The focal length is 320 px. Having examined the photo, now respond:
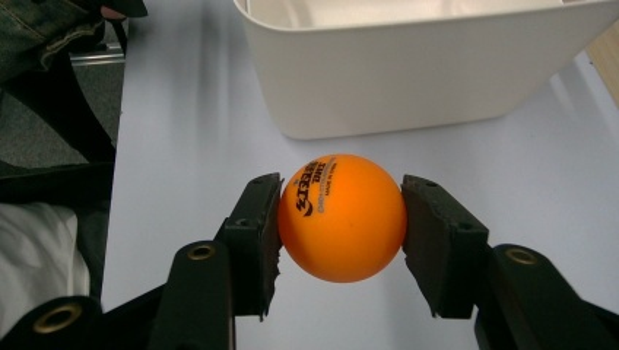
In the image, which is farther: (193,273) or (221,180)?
(221,180)

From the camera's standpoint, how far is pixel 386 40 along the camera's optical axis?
181 mm

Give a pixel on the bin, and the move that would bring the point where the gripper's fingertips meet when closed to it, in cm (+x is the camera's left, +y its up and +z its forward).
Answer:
(408, 66), offset (-5.6, 7.8, 9.6)

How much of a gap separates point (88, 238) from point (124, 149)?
0.161m

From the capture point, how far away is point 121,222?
11.10 inches

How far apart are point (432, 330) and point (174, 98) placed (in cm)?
32.1

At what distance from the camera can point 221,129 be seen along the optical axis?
31.4cm

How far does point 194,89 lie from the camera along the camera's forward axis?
1.083ft

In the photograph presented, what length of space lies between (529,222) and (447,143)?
0.100 metres

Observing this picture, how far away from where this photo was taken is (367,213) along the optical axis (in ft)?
0.266

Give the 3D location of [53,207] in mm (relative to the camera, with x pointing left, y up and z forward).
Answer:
(332, -43, 409)

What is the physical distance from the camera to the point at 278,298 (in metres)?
0.259

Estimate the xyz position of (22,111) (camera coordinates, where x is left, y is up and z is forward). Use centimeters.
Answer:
(95.2, 21.0, 104.8)

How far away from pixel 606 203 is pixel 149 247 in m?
0.413

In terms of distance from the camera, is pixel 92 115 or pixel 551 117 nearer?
pixel 551 117

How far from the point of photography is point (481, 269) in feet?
0.233

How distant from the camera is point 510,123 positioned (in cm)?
31.8

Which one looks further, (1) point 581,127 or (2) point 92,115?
(2) point 92,115

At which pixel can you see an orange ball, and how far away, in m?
(340, 218), 0.079 m
